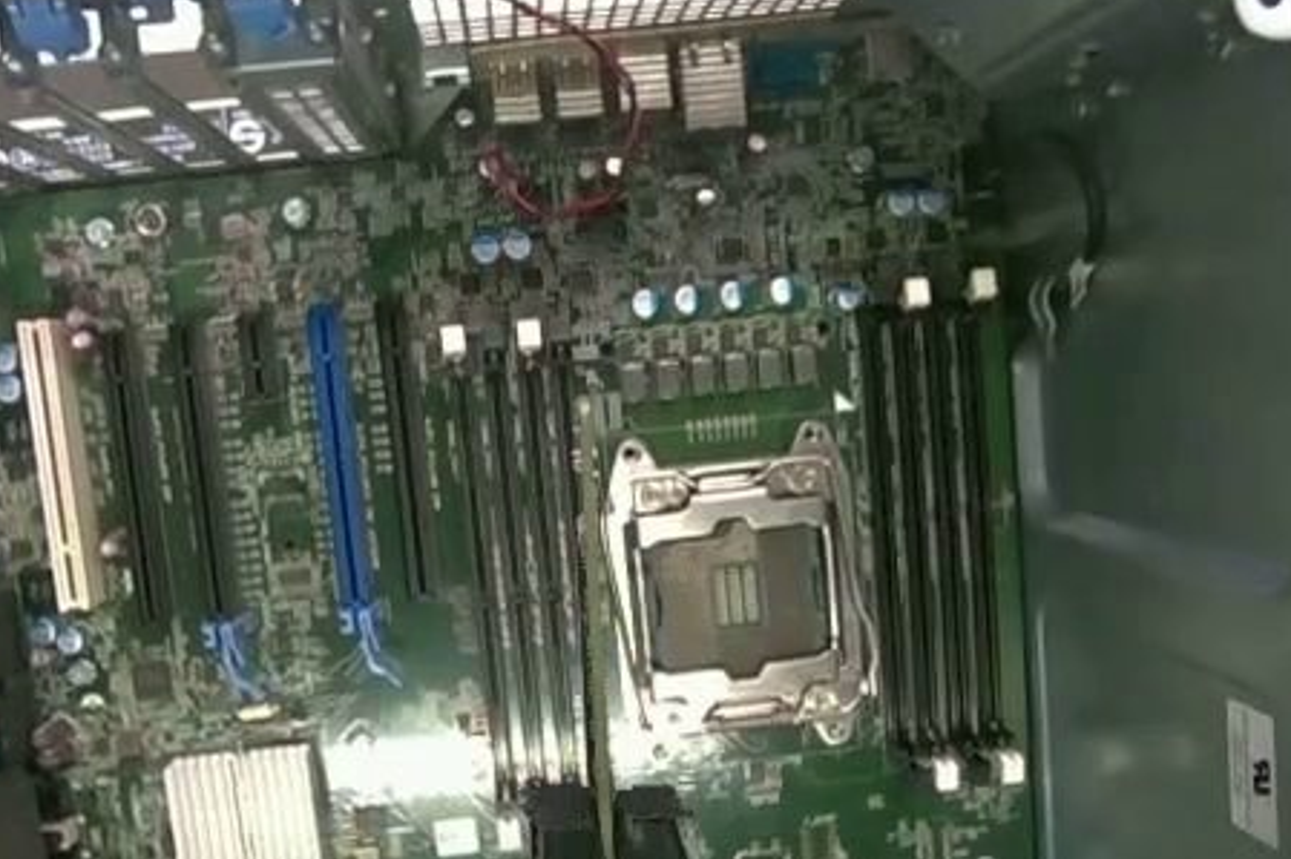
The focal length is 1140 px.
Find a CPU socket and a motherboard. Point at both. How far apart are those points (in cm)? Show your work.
CPU socket: pixel (731, 553), depth ≈ 34.7 cm
Motherboard: pixel (401, 501), depth ≈ 33.5 cm
Difference in the image plane ≈ 10.1 cm
Depth difference = 34.7 − 33.5 = 1.2 cm
Total distance = √(difference in the image plane² + depth difference²) = √(10.1² + 1.2²) = 10.2 cm
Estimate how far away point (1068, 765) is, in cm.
34.0
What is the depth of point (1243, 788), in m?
0.246
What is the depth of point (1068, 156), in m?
0.294
